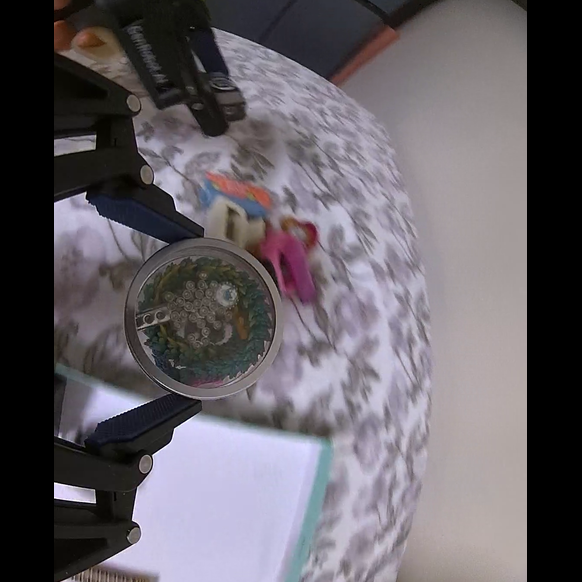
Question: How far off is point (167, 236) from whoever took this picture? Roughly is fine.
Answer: It's 102 millimeters away.

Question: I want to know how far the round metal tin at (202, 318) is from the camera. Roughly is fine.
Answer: The depth is 105 millimeters.

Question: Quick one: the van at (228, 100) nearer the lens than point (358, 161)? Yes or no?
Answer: yes

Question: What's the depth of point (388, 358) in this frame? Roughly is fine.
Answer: Looks like 319 millimeters.

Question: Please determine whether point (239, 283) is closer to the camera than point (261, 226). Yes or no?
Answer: yes

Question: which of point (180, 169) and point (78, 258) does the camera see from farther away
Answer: I'd go with point (180, 169).

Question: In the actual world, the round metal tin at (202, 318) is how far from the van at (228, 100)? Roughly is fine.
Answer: That's roughly 145 millimeters.

